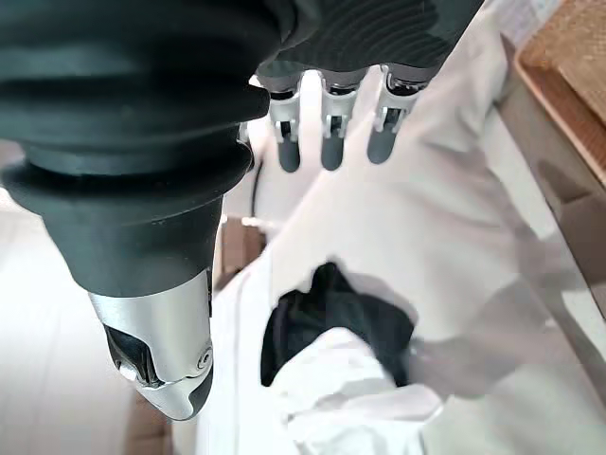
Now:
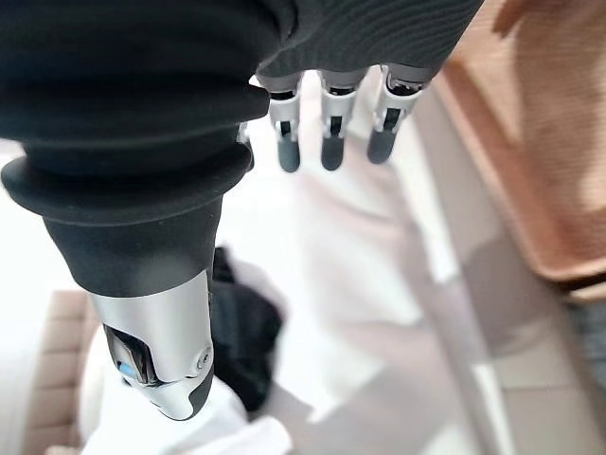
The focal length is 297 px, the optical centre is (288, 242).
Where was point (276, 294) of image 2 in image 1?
[400, 299]
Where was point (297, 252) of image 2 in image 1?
[413, 261]
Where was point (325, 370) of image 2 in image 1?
[460, 366]
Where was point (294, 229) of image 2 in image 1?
[405, 241]
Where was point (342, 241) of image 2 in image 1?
[457, 248]
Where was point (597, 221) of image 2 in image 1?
out of view
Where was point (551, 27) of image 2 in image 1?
out of view
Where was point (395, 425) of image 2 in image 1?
[537, 414]
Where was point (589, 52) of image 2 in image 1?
out of view
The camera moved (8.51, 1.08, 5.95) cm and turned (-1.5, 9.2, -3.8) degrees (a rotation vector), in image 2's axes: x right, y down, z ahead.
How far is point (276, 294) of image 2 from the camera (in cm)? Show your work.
Match in image 1: (400, 299)
Lens distortion: small
With the camera's turn undone = (400, 299) rotated by (1.5, -9.2, 3.8) degrees = (344, 294)
Disparity in x = 344 − 276 = 68 px
Pixels from centre = 344 − 288 = 56 px
Depth = (focal length × move right − pixels from centre × move ahead) / disparity = (297 × 8.51 − 56 × 5.95) / 68 = (2527.47 − 333.2) / 68 = 2194.27 / 68 = 32.3 cm
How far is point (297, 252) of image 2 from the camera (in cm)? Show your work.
Match in image 1: (413, 261)
Lens distortion: small
With the camera's turn undone = (413, 261) rotated by (1.5, -9.2, 3.8) degrees = (359, 259)
Disparity in x = 359 − 297 = 62 px
Pixels from centre = 359 − 288 = 71 px
Depth = (focal length × move right − pixels from centre × move ahead) / disparity = (297 × 8.51 − 71 × 5.95) / 62 = (2527.47 − 422.45) / 62 = 2105.02 / 62 = 34.0 cm
